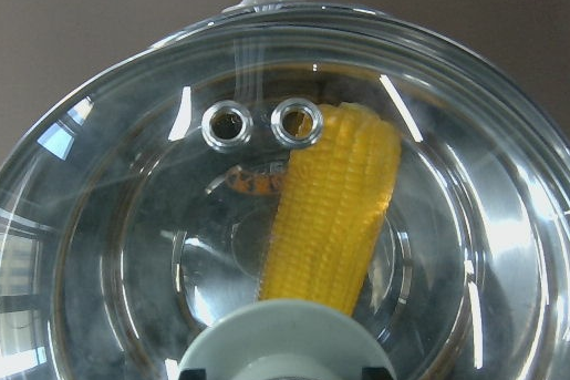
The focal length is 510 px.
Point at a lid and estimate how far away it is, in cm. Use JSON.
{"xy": [115, 237], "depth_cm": 25.0}
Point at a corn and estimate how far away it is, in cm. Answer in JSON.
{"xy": [339, 180], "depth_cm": 22.7}
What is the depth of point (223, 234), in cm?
29.0
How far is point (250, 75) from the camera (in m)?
0.206
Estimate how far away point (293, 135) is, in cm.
23.1
